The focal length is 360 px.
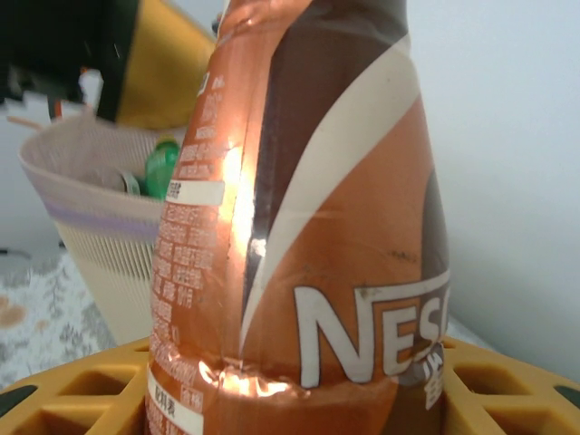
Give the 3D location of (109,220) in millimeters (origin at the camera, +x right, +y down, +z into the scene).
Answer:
(-154, 3, 301)

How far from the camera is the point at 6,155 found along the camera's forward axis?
57.1 centimetres

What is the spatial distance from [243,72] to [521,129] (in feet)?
1.711

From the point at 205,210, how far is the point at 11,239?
0.774m

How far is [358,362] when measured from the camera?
0.154 feet

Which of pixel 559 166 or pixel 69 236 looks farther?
pixel 559 166

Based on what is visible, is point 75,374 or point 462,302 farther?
point 462,302

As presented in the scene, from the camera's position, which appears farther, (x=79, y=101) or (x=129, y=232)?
(x=129, y=232)

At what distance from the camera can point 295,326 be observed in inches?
1.79

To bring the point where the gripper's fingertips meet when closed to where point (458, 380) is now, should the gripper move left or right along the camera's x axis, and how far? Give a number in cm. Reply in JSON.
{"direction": "right", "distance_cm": 3.0}

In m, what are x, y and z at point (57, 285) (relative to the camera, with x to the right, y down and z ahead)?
(-0.380, 0.113, 0.576)

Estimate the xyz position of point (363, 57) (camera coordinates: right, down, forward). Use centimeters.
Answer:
(1.0, -2.3, 5.1)

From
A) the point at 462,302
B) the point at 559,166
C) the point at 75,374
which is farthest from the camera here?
the point at 462,302

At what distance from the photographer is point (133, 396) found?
61 millimetres

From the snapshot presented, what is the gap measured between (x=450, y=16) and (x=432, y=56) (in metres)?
0.055

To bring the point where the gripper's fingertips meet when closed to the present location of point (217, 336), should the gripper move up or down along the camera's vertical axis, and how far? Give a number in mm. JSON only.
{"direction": "up", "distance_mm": 18}

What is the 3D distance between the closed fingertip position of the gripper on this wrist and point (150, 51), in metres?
0.133

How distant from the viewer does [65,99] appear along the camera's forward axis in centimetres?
16.0

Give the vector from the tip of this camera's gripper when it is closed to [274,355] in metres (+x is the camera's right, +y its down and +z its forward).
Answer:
(-0.003, -0.016, -0.048)

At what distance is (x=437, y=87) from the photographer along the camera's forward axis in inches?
21.05

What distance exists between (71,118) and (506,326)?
0.669m

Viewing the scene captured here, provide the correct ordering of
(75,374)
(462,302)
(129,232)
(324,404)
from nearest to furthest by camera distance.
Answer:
1. (324,404)
2. (75,374)
3. (129,232)
4. (462,302)

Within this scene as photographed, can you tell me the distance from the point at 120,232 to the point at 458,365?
0.299 meters

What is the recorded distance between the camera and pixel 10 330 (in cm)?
50.6

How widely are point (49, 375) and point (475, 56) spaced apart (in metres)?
0.565

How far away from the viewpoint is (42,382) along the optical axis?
6.5 cm

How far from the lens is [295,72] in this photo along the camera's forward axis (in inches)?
1.92
